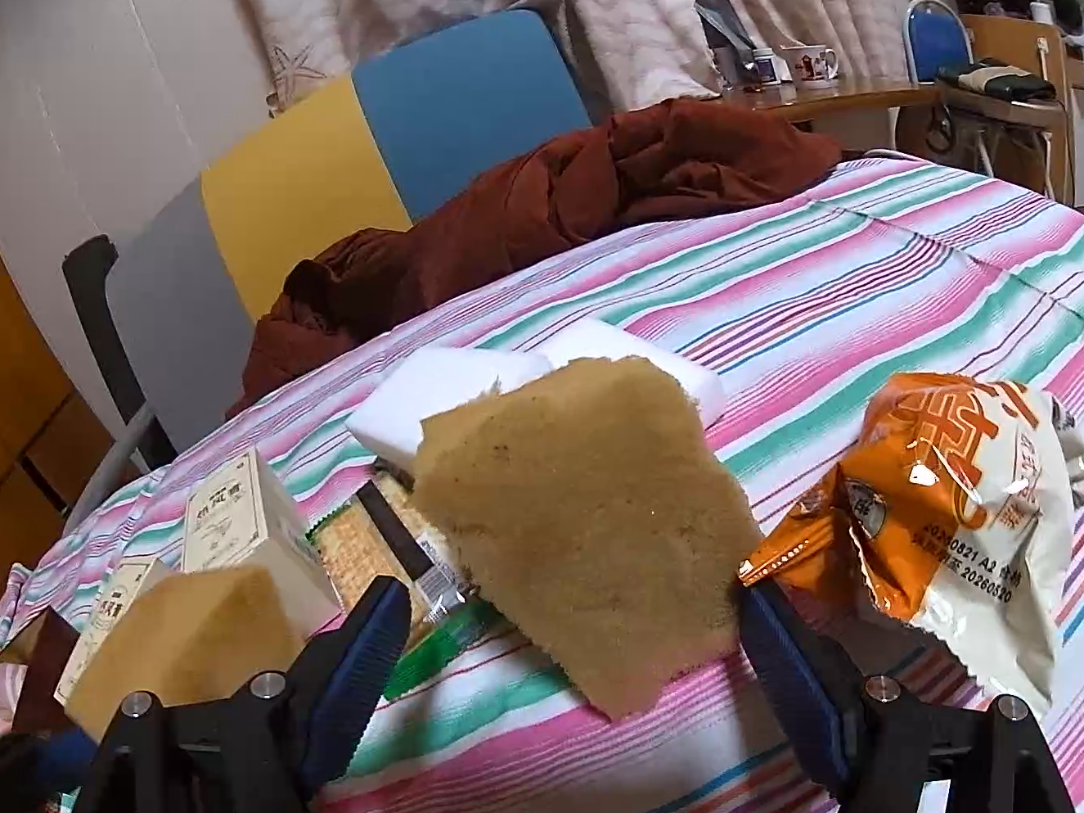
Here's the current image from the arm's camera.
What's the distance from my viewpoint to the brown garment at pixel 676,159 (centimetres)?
Approximately 35.2 centimetres.
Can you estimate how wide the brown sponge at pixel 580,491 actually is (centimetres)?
Approximately 5.4 centimetres.
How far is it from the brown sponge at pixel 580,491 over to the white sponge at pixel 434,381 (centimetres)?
Approximately 14.4 centimetres.
